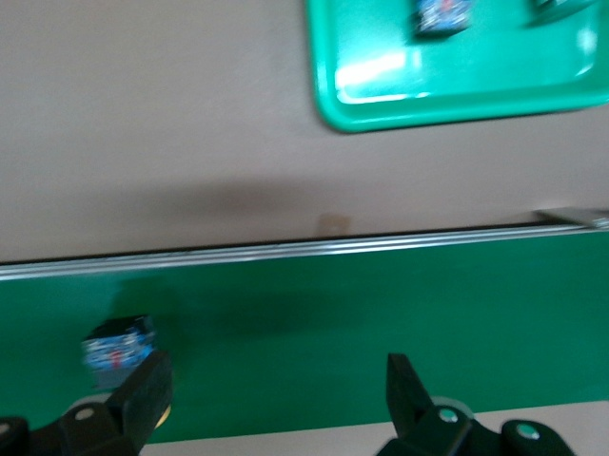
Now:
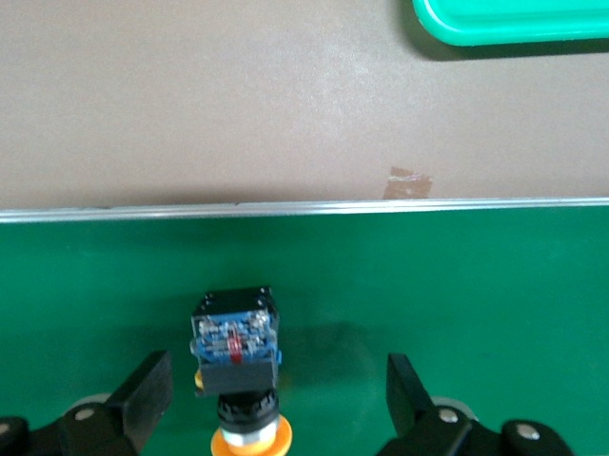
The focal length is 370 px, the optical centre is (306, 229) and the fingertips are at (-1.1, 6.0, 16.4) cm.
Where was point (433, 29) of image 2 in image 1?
[333, 121]
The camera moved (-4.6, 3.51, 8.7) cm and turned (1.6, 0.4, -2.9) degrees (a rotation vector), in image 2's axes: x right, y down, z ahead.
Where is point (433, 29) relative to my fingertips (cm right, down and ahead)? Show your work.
Same point in image 1: (333, 121)
Lens distortion: small
Corrected for the turn = (333, 121) rotated by (-1.6, -0.4, 2.9) degrees = (335, 134)
Disparity in y = 134 - 29 = 105 px
Pixels from centre = 134 - 229 = -95 px
Depth = (focal length * move down - pixels from centre * move ahead) / disparity = (370 * 3.51 - (-95) * 8.7) / 105 = (1298.7 - (-826.5)) / 105 = 2125.2 / 105 = 20.2 cm
Right of the camera = (x - centre x) * depth / focal length = (433 - 306) * 20.2 / 370 = 6.9 cm
Down from the camera = (y - centre y) * depth / focal length = (29 - 229) * 20.2 / 370 = -10.9 cm
Offset = (right, down, depth) - fingertips = (6.9, -10.9, 20.2) - (-1.1, 6.0, 16.4) = (8.0, -16.9, 3.8) cm
Between the fingers? no
